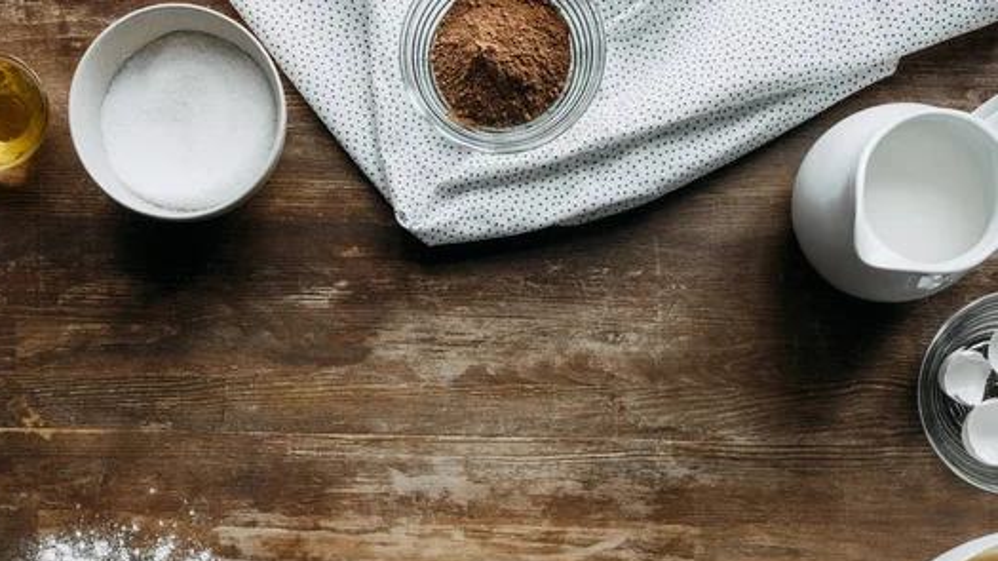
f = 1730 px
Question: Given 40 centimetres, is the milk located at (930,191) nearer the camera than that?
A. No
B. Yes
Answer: A.

